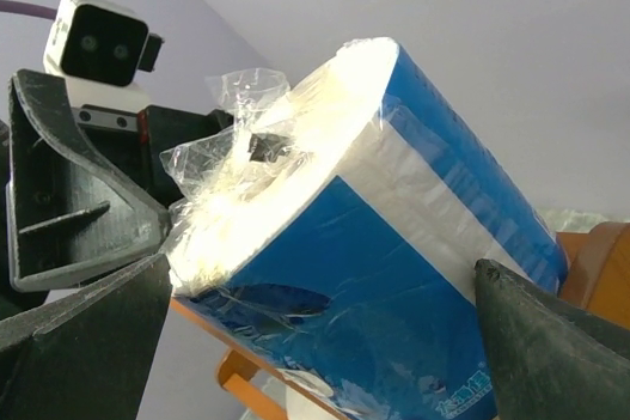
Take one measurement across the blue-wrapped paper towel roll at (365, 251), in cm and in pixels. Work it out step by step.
Actual size: about 8.9 cm
Edge pixels: (263, 356), (476, 139)
Size in pixels = sqrt((476 - 263)^2 + (356 - 139)^2) = 304 px
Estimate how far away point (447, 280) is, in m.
0.145
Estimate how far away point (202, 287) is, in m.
0.142
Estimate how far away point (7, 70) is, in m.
0.679
